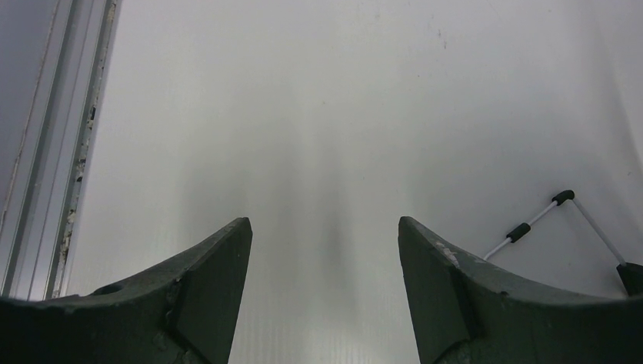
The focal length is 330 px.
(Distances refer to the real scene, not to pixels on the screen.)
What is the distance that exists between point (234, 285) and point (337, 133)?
0.21 metres

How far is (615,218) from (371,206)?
0.32 m

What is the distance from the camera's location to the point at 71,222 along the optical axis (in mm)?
251

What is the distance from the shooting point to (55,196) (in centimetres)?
25.5

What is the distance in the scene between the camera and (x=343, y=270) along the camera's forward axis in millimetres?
281

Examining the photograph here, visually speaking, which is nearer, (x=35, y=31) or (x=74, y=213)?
(x=74, y=213)

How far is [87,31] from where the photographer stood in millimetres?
291

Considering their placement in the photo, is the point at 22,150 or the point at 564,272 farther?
the point at 564,272

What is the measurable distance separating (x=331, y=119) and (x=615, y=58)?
470 millimetres

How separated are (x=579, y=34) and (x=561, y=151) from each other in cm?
20.9

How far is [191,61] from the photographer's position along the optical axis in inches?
11.58

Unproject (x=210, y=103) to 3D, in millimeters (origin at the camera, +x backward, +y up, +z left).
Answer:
(-289, 68, 96)

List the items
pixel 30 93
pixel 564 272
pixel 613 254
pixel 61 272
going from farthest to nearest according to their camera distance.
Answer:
pixel 613 254 → pixel 564 272 → pixel 30 93 → pixel 61 272

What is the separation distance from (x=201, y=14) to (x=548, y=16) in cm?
46.5

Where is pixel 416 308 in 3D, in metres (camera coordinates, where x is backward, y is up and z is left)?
(-0.120, -0.046, -0.035)

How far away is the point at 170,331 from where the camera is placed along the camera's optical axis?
7.6 cm

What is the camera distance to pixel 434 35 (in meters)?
0.39

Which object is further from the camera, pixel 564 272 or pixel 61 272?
pixel 564 272

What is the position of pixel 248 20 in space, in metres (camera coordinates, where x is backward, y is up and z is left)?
(-0.322, 0.157, 0.070)

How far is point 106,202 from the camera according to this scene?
24.7 centimetres

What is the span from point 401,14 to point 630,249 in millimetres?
386

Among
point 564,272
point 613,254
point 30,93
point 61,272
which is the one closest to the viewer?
point 61,272

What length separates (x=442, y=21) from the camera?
15.57 inches
